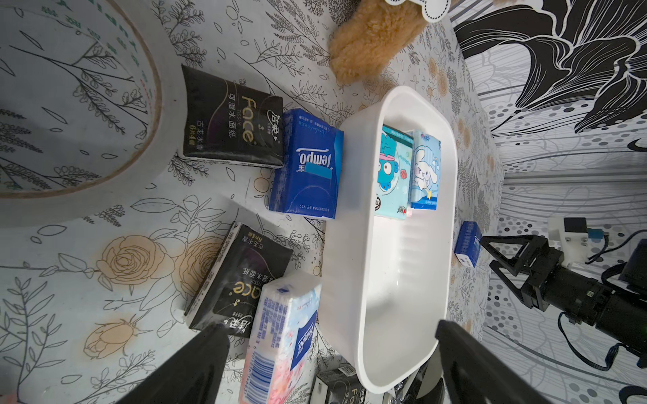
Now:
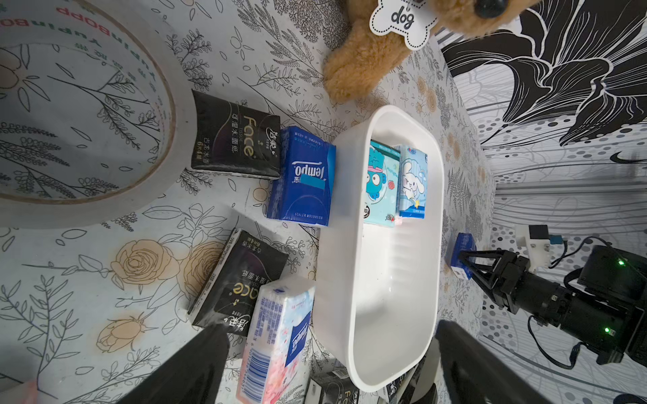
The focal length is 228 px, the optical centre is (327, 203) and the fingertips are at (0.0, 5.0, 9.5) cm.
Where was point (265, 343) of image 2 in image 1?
[269, 346]
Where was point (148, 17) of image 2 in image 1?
out of view
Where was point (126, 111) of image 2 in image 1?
[107, 90]
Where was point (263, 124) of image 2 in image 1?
[264, 106]
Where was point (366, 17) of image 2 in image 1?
out of view
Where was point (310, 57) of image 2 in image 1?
[315, 32]
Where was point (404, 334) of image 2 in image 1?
[413, 329]
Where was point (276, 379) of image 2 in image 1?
[281, 384]
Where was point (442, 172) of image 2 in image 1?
[455, 160]
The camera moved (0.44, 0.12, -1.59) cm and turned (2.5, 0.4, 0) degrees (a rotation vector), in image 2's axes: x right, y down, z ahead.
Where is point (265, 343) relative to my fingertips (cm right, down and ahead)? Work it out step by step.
In image 1: (269, 346)
Lens distortion: small
Corrected for the turn = (269, 346) rotated by (-2.5, -0.4, 0) degrees = (266, 361)
Shift in y = 361 - 343 = 18 px
Pixels from centre = 361 - 203 = 158 px
Depth = (focal length * move down - pixels from centre * move ahead) / shift = (228 * 0.12 - 158 * (-1.59)) / 18 = (27.36 - (-251.22)) / 18 = 278.58 / 18 = 15.5 cm
Right of the camera ~ -4.2 cm
Down from the camera ~ 9.0 cm
From the fingertips = (right, down, depth) - fingertips = (-4.2, 9.0, 15.5) - (0.0, 5.0, 9.5) = (-4.2, 4.0, 6.0) cm
Between the fingers? no
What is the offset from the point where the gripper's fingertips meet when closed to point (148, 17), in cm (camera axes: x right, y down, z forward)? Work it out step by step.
In image 1: out of view, so can't triangulate
Depth by eye ~ 14.5 cm
Right of the camera ~ -11.4 cm
Down from the camera ~ -11.1 cm
From the fingertips = (right, down, depth) - fingertips = (-11.4, -11.1, 14.5) - (0.0, 5.0, 9.5) = (-11.4, -16.1, 5.0) cm
Between the fingers? no
